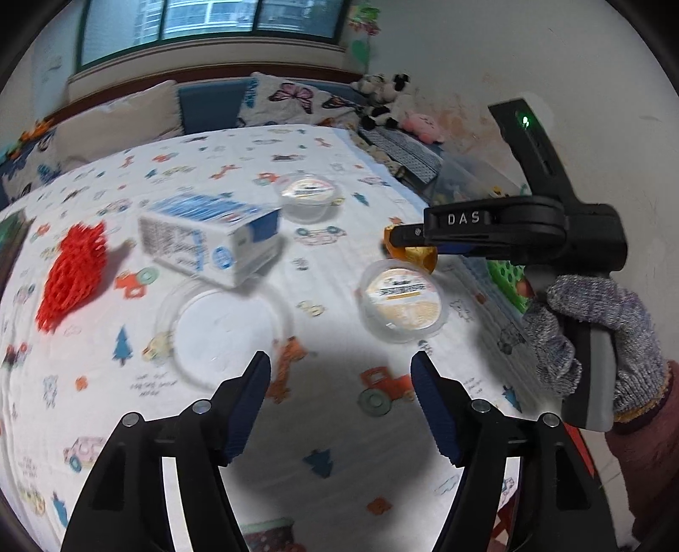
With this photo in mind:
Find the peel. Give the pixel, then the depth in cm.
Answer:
[418,254], 21.5 cm

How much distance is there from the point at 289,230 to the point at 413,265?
125 millimetres

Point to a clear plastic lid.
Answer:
(221, 327)

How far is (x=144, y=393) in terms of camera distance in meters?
0.126

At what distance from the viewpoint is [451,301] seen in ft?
0.774

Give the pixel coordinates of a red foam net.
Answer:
(70, 267)

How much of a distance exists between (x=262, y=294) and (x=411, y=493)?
178mm

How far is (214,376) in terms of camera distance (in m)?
0.148

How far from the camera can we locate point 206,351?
158 mm

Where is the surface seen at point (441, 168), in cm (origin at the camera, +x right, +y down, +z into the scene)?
(37.5, -43.9, 82.8)

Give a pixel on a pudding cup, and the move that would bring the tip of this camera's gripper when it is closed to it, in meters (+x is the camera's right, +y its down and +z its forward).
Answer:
(403, 297), offset (0.047, -0.029, 0.053)

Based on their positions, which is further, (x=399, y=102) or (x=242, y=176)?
(x=399, y=102)

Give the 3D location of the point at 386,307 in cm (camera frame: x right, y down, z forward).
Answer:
(3.3, 1.3, 17.9)

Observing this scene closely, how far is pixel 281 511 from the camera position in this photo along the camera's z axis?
0.104 meters

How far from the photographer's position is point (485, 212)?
4.62 inches

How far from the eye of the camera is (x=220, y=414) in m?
0.070

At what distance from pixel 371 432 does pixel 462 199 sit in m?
0.867

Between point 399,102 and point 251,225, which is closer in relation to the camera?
point 251,225

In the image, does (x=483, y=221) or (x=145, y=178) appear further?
(x=145, y=178)

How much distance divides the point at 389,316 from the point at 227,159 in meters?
0.340

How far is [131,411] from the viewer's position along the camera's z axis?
4.53 inches
